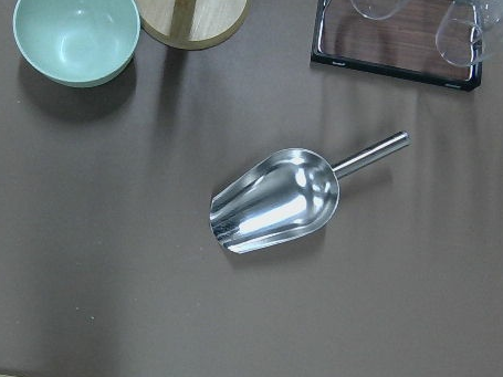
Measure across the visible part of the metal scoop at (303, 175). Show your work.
True span ~ 8.8 cm
Endpoints: (286, 149), (331, 215)
Span in the image = sqrt((331 - 286)**2 + (215 - 149)**2) = 80 px
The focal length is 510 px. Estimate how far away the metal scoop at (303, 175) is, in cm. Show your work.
Distance from the camera = focal length * true span / span in the image = 510 * 8.8 / 80 = 56.1 cm
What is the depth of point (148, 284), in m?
0.575
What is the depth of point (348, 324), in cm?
59.0
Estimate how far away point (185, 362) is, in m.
0.568
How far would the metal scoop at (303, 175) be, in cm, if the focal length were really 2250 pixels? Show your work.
Distance from the camera = focal length * true span / span in the image = 2250 * 8.8 / 80 = 247.5 cm
